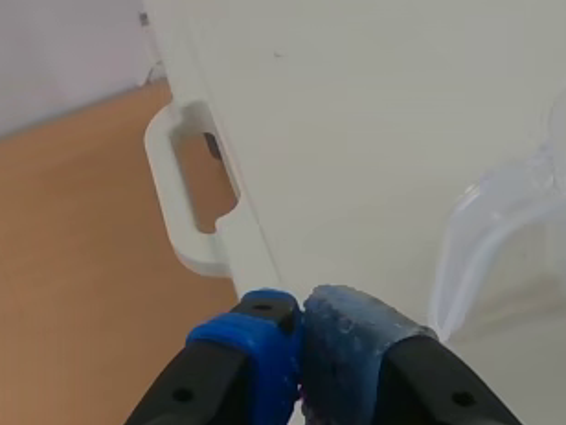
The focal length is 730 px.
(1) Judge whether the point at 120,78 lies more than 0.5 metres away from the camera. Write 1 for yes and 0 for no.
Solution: 1
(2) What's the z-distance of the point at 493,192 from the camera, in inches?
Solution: 11.1 inches.
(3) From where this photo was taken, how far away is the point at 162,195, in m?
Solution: 0.427 metres.
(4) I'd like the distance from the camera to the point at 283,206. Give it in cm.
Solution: 38.9 centimetres.
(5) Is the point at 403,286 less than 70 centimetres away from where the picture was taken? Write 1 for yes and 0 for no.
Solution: 1
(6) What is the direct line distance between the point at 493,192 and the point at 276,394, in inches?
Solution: 7.5 inches.
